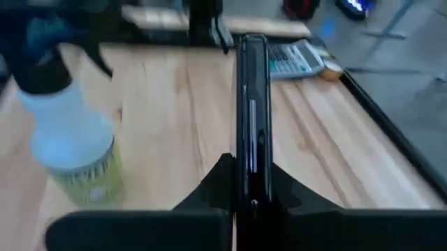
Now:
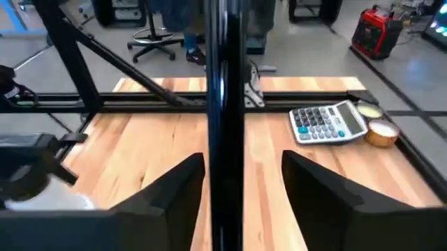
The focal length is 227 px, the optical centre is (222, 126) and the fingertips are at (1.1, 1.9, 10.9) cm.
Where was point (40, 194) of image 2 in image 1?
[63, 91]
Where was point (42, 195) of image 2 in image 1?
[64, 94]
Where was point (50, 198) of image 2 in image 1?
[70, 100]
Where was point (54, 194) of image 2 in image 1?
[73, 97]
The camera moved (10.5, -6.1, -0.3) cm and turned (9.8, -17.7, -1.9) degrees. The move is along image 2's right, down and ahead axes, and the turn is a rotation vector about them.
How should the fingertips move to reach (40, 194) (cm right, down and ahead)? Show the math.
In image 1: (63, 91)
Lens distortion: small
With the camera's turn undone = (63, 91) rotated by (-9.8, 17.7, 1.9) degrees = (153, 129)
Shift in x = 153 - 40 = 113 px
Pixels from centre = 153 - 222 = -69 px
Depth = (focal length · move right - pixels from centre · move ahead) / shift = (227 · 10.5 - (-69) · (-0.3)) / 113 = (2383.5 - 20.7) / 113 = 2362.8 / 113 = 20.9 cm
Right of the camera = (x - centre x) · depth / focal length = (40 - 222) · 20.9 / 227 = -16.8 cm
Down from the camera = (y - centre y) · depth / focal length = (194 - 126) · 20.9 / 227 = 6.3 cm
From the fingertips = (right, down, depth) - fingertips = (-16.8, 6.3, 20.9) - (1.1, 1.9, 10.9) = (-17.9, 4.4, 10.0) cm
Would the fingertips close on that exact spot? no
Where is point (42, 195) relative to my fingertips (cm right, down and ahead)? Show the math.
In image 1: (64, 94)
Lens distortion: small
With the camera's turn undone = (64, 94) rotated by (-9.8, 17.7, 1.9) degrees = (153, 132)
Shift in x = 153 - 42 = 111 px
Pixels from centre = 153 - 222 = -69 px
Depth = (focal length · move right - pixels from centre · move ahead) / shift = (227 · 10.5 - (-69) · (-0.3)) / 111 = (2383.5 - 20.7) / 111 = 2362.8 / 111 = 21.3 cm
Right of the camera ≈ -17.0 cm
Down from the camera ≈ 6.6 cm
From the fingertips = (right, down, depth) - fingertips = (-17.0, 6.6, 21.3) - (1.1, 1.9, 10.9) = (-18.1, 4.7, 10.4) cm
Would the fingertips close on that exact spot? no
